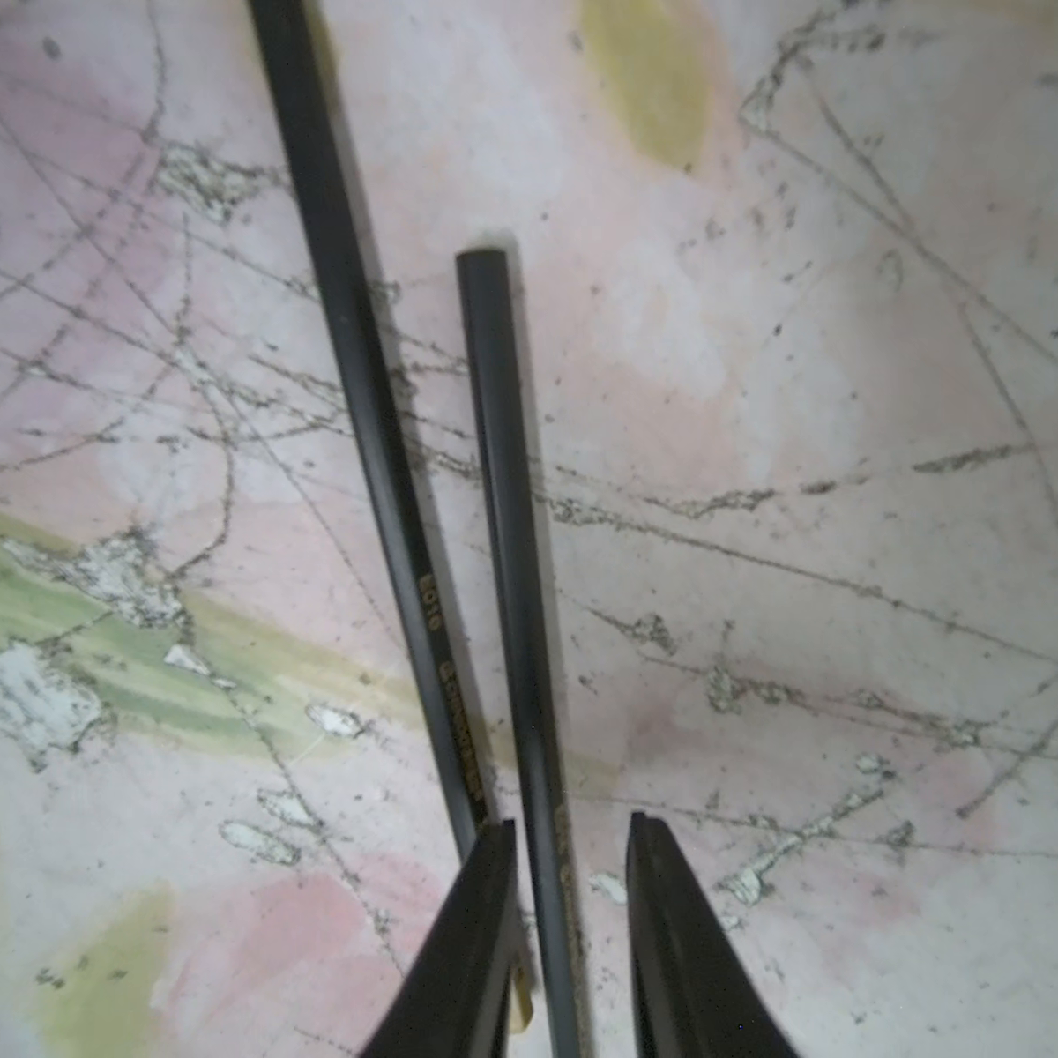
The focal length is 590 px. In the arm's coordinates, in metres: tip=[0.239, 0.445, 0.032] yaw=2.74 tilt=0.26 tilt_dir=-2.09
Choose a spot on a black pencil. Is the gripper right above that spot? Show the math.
Black pencil: pixel (517, 550)
Going straight down, the gripper lands at: (567, 797)
Offset right in the image: about -0.009 m
Offset up in the image: about 0.044 m
Image right, in the arm's axes = (cos(yaw), sin(yaw)) = (cos(2.74), sin(2.74)) = (-0.920, 0.391)
Image up, in the arm's axes = (-sin(yaw), cos(yaw)) = (-0.391, -0.920)
Move = offset right * image right + offset up * image up = -0.009 * (-0.920, 0.391) + 0.044 * (-0.391, -0.920) = (-0.009, -0.044) m
New position = tip + move = (0.239, 0.445) + (-0.009, -0.044) = (0.230, 0.401) m
Length of the move = sqrt((-0.009)^2 + (-0.044)^2) = 0.045 m
Lined up (within 0.02 m)? 0.045 >= 0.02, so no
